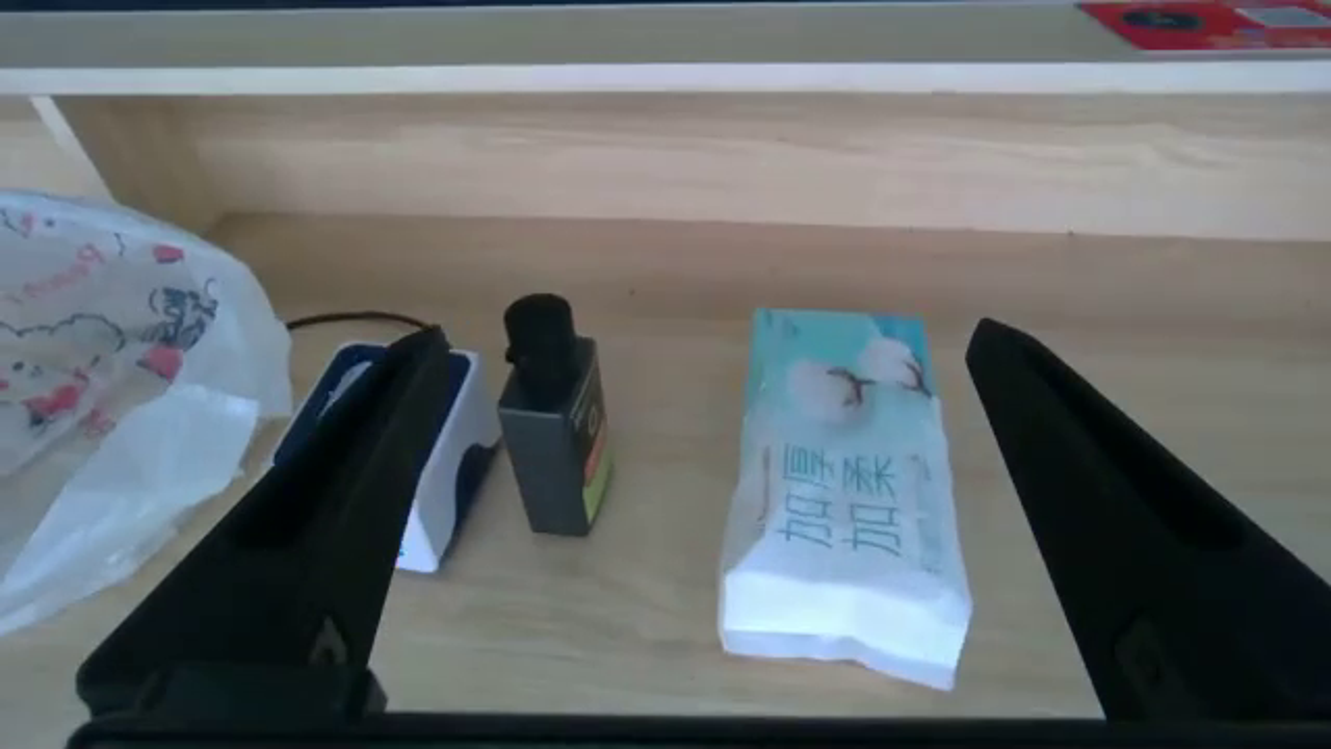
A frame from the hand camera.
the tissue pack at (851, 500) width estimate ... 10.6 cm
line length the bottle at (554, 450) to the tissue pack at (851, 500) ... 14.7 cm
depth at the bottle at (554, 450) ... 33.8 cm
